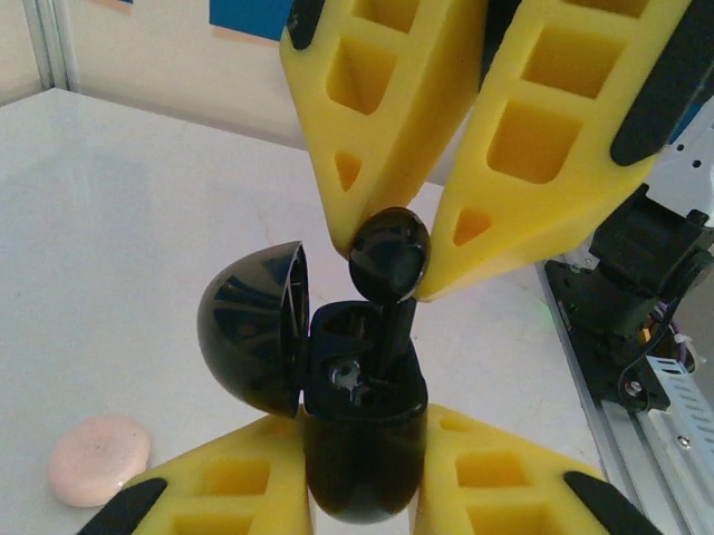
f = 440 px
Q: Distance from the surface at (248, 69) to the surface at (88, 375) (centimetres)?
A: 51.3 cm
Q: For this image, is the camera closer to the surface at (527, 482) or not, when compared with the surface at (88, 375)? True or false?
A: true
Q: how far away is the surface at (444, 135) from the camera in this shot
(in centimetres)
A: 9.3 cm
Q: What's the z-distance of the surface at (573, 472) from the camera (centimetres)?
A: 6.1 cm
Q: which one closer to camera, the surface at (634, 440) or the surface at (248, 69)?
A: the surface at (634, 440)
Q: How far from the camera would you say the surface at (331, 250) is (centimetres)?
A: 46.4 cm
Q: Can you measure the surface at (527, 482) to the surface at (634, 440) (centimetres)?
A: 36.1 cm
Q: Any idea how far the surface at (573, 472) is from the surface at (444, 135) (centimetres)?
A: 6.6 cm
